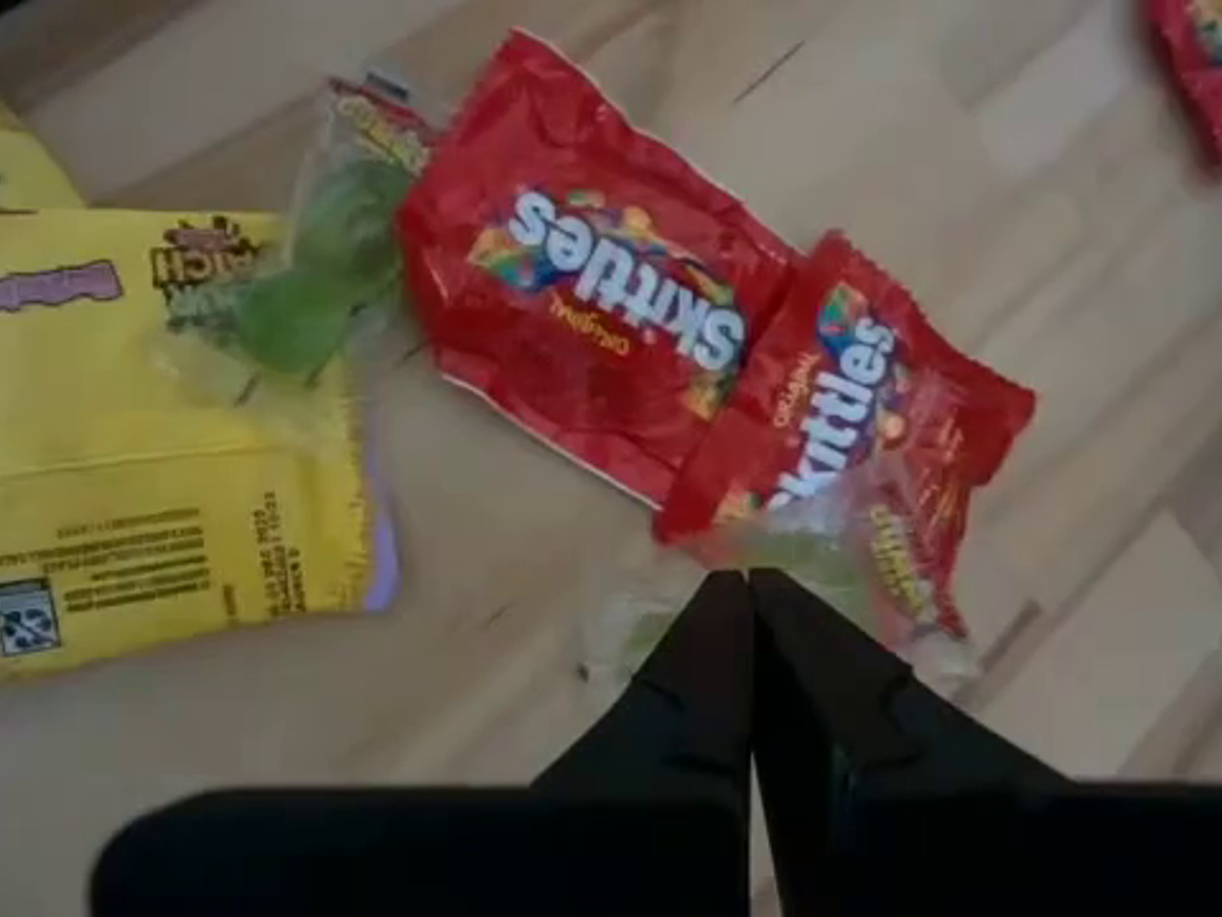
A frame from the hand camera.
In a left-right flipped copy of this picture, which side would the red packet located at 596,271 be on relative to the yellow packet located at 118,523, right or left?
Answer: left
To push the yellow packet located at 118,523 toward the red packet located at 596,271, which side of the yellow packet located at 118,523 does my hand go on, right or left, from the camera's view?
Answer: left
